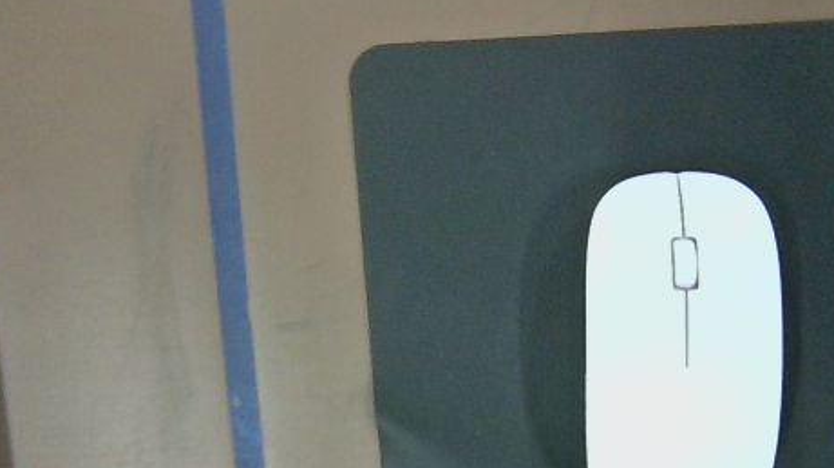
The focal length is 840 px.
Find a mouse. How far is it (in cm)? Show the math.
Position in the image: (684, 291)
Edge pixels: (585, 352), (782, 352)
Size in pixels = 782 - 585 = 197 px
True size ≈ 5.8 cm
Depth = focal length * true size / size in pixels = 840 * 5.8 / 197 = 24.7 cm
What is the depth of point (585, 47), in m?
0.257
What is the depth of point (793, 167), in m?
0.261
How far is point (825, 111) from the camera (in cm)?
25.8
